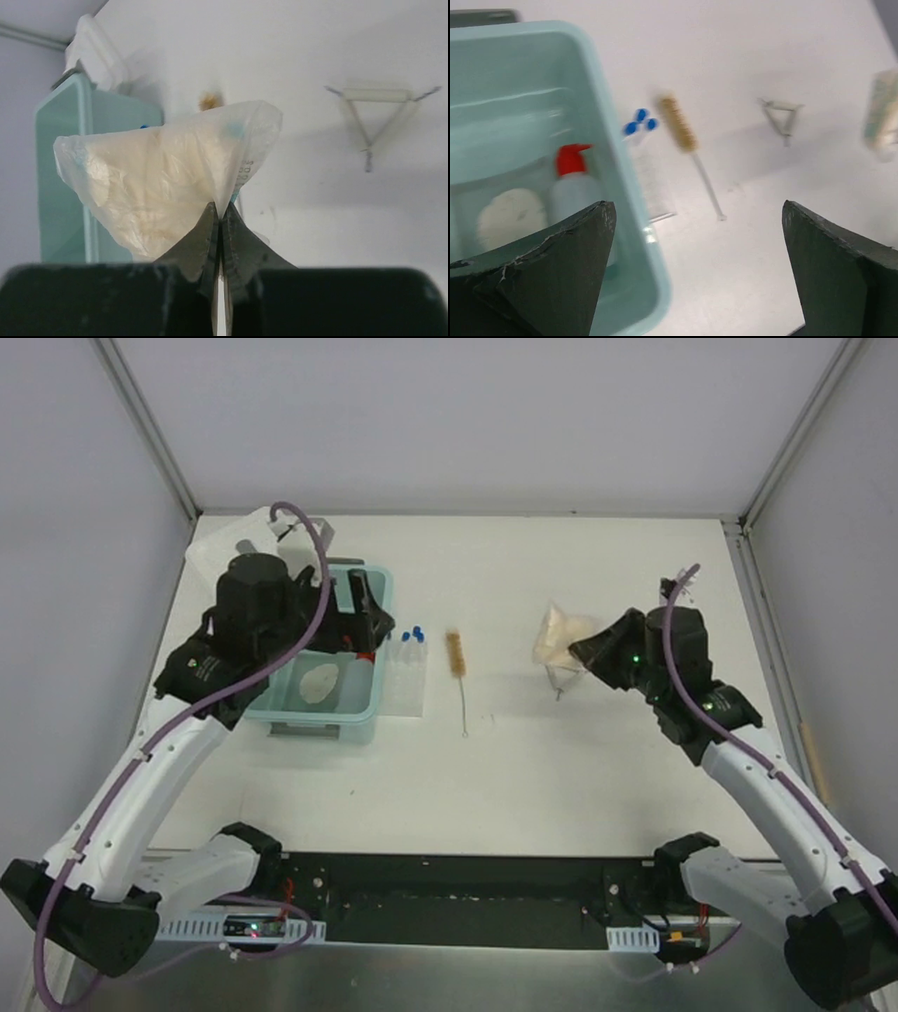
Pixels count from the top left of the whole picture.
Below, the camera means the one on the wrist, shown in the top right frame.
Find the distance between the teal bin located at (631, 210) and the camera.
Maybe 28.1cm.
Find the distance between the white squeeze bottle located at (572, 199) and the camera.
Maybe 35.2cm.
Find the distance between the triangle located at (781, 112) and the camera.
Maybe 51.0cm.
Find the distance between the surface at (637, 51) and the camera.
Maybe 46.4cm.
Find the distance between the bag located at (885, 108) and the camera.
Maybe 27.5cm.
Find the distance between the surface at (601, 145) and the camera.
Maybe 32.4cm.
